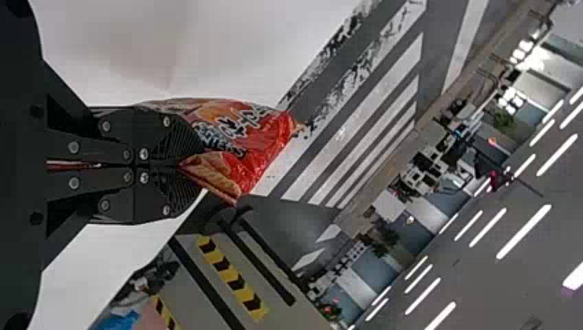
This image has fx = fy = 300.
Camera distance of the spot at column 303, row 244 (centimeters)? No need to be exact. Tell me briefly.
575 cm, roughly.

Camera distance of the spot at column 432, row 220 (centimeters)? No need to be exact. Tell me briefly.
1312 cm, roughly.

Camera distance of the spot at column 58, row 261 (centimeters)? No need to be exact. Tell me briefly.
45 cm, roughly.

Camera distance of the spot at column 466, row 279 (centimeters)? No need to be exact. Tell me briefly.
577 cm, roughly.

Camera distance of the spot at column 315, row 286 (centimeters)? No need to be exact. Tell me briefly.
1022 cm, roughly.

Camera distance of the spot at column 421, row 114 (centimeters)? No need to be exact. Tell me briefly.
579 cm, roughly.

